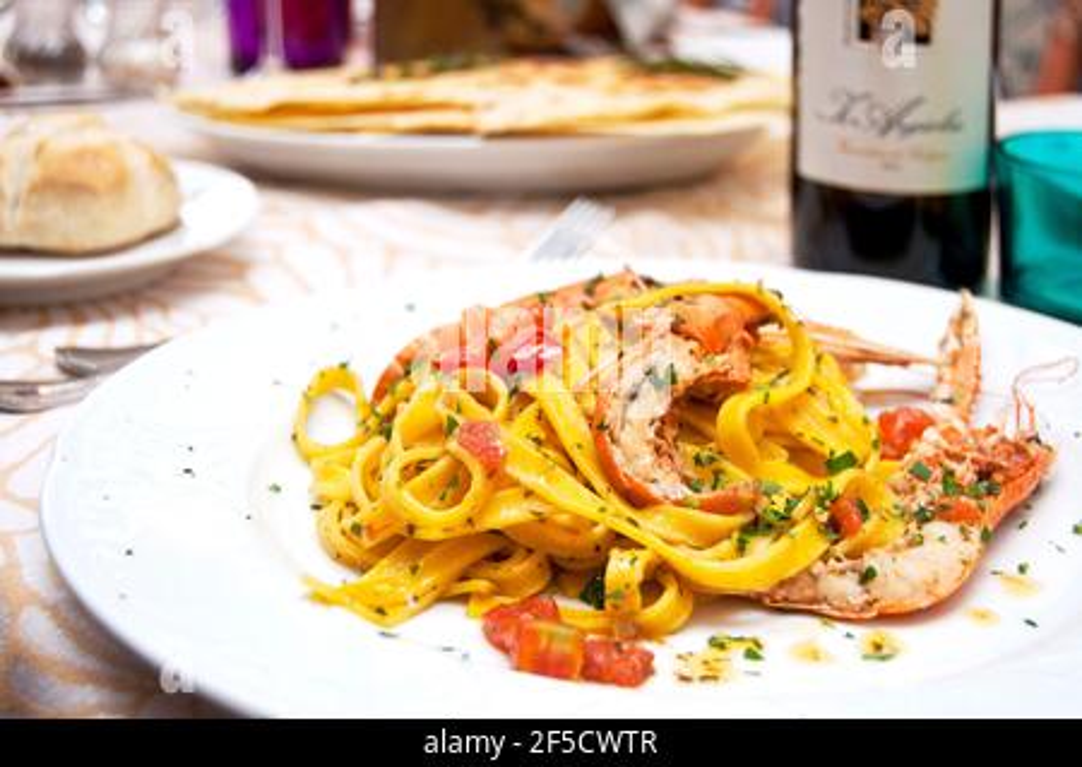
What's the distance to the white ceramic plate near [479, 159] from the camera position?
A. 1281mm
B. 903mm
B
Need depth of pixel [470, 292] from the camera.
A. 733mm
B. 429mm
A
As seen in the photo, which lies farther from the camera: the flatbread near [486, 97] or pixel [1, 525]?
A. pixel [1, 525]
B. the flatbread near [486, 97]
B
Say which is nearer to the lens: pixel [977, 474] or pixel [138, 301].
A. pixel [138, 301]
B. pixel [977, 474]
B
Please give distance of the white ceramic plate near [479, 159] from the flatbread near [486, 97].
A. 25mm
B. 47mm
B
